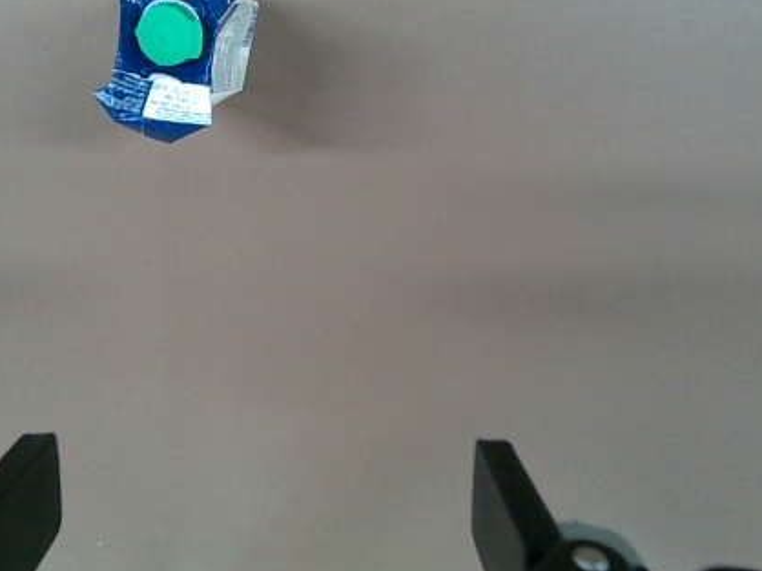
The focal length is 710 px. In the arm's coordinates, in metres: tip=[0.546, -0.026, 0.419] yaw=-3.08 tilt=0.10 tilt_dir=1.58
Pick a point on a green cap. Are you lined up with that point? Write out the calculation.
Green cap: pixel (166, 28)
Spot straight below the gripper: (303, 161)
Offset right in the picture: about -0.065 m
Offset up in the picture: about 0.102 m
Picture right, in the arm's axes = (cos(yaw), sin(yaw)) = (cos(-3.08), sin(-3.08)) = (-0.998, -0.062)
Picture up, in the arm's axes = (-sin(yaw), cos(yaw)) = (0.062, -0.998)
Move = offset right * picture right + offset up * picture up = -0.065 * (-0.998, -0.062) + 0.102 * (0.062, -0.998) = (0.071, -0.098) m
New position = tip + move = (0.546, -0.026) + (0.071, -0.098) = (0.617, -0.124) m
Distance to move = sqrt(0.071^2 + (-0.098)^2) = 0.121 m
Lined up (within 0.02 m)? 0.121 >= 0.02, so no
